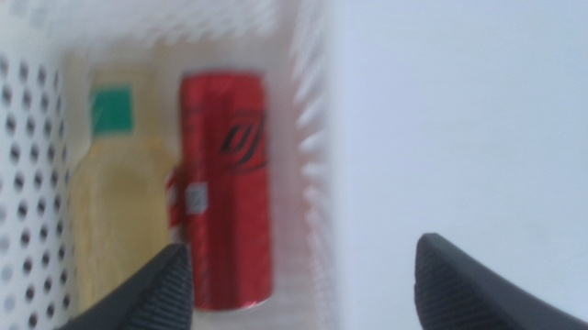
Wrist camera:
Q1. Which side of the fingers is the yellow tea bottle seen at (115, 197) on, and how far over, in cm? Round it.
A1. left by 10cm

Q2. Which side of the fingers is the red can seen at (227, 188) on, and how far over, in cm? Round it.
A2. left by 4cm

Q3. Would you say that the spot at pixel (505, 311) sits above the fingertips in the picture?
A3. no

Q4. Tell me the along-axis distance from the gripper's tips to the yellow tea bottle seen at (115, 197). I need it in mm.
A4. about 104mm

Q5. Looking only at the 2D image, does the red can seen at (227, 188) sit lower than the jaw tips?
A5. no

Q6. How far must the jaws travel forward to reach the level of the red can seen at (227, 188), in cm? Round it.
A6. about 11cm

